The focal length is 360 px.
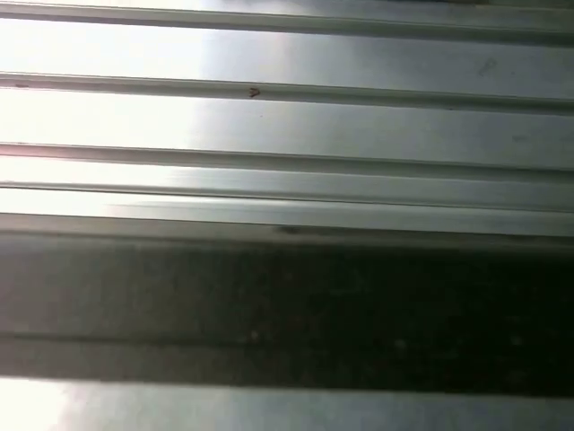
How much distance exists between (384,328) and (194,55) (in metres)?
0.192

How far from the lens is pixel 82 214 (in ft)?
0.690

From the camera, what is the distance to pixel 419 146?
0.208 m

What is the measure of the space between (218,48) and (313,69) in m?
0.056

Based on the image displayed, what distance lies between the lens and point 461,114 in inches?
8.20

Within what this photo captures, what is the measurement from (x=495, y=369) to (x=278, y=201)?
156 mm

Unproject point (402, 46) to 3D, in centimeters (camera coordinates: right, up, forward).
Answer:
(6.9, 10.1, 20.7)

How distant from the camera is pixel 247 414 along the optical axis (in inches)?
7.37

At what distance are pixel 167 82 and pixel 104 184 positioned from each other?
7.0cm

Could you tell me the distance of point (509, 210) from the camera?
212 mm

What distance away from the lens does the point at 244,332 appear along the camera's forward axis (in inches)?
7.97

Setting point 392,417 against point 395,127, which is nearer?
point 392,417

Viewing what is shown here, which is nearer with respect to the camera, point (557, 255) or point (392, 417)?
point (392, 417)

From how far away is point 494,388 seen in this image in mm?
193

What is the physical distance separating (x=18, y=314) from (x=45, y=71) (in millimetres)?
139

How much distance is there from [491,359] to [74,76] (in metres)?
0.288

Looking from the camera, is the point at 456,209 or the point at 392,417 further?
the point at 456,209

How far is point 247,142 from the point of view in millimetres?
205

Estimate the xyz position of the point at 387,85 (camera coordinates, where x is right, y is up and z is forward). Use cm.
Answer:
(5.9, 7.8, 20.6)

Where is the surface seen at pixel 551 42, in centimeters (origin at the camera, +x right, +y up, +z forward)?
(15.8, 10.5, 20.9)

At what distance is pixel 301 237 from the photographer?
218 millimetres
